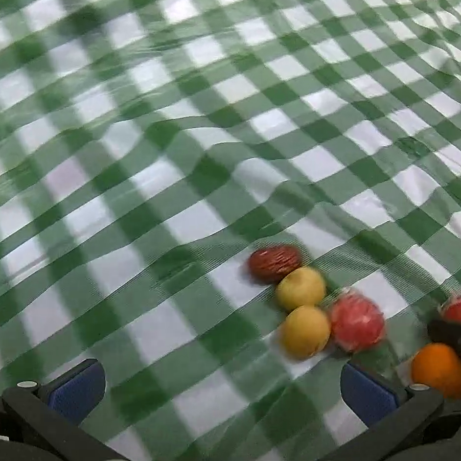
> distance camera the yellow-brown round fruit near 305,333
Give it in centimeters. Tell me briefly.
Estimated at 18.3 cm.
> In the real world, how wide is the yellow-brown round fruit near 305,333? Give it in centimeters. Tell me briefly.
My estimate is 2.8 cm.
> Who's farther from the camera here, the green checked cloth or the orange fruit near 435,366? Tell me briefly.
My answer is the green checked cloth.
